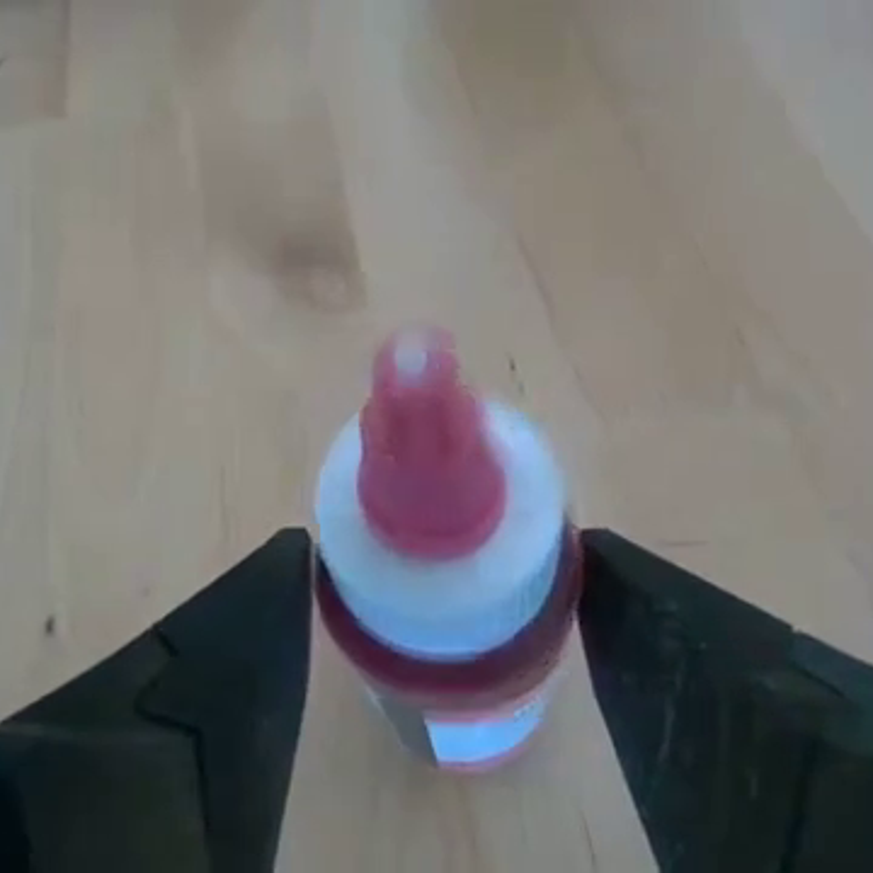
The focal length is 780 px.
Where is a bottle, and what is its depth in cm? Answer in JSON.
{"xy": [447, 556], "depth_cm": 8.5}
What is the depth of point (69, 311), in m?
0.222
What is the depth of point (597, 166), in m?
0.231
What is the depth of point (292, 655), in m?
0.102
